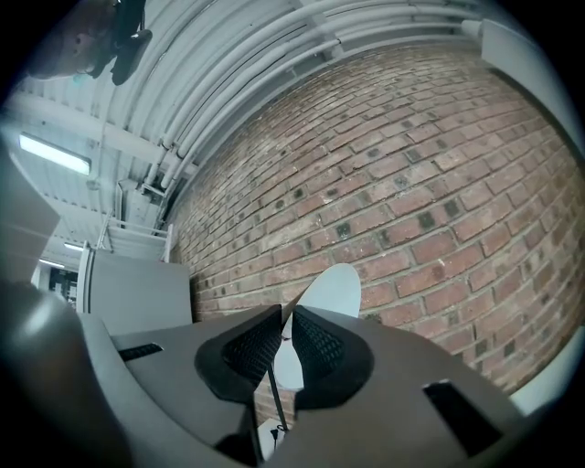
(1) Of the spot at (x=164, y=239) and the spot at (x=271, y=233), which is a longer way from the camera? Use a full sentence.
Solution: Of the spot at (x=164, y=239) and the spot at (x=271, y=233), the one sitting further away is the spot at (x=164, y=239).
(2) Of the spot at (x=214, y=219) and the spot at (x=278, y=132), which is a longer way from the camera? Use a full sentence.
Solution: Of the spot at (x=214, y=219) and the spot at (x=278, y=132), the one sitting further away is the spot at (x=214, y=219).
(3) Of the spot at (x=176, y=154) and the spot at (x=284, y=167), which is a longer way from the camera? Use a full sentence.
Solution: Of the spot at (x=176, y=154) and the spot at (x=284, y=167), the one sitting further away is the spot at (x=176, y=154).
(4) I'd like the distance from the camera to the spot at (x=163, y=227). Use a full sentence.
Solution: The distance between the lens and the spot at (x=163, y=227) is 165.0 cm.
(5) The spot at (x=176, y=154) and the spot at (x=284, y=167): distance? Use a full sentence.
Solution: Measured in 3D, the distance from the spot at (x=176, y=154) to the spot at (x=284, y=167) is 113.7 cm.
